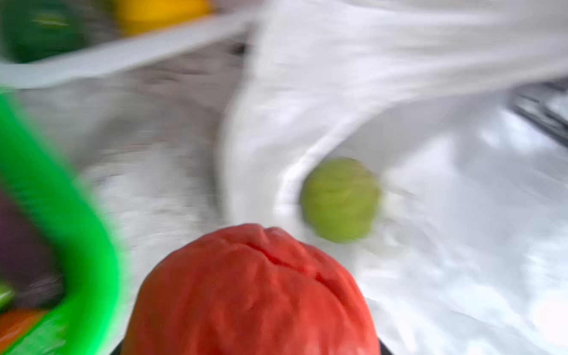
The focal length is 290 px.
### I need to know: is pixel (64, 290) nearer the camera than the red tomato seen at (250, 321) is?
A) Yes
B) No
B

### From this vantage point, how far off is pixel (260, 276)?
A) 13.0 in
B) 6.0 in
C) 2.7 in
C

### Can you measure the red tomato seen at (250, 321) to the round green vegetable seen at (340, 199)?
A) 10.9 in
B) 2.6 in
C) 5.3 in
D) 1.3 in
A

### Can you estimate how far pixel (260, 276) is from pixel (70, 333)?
A) 18.5 in
B) 31.0 in
C) 11.1 in
D) 6.6 in
D

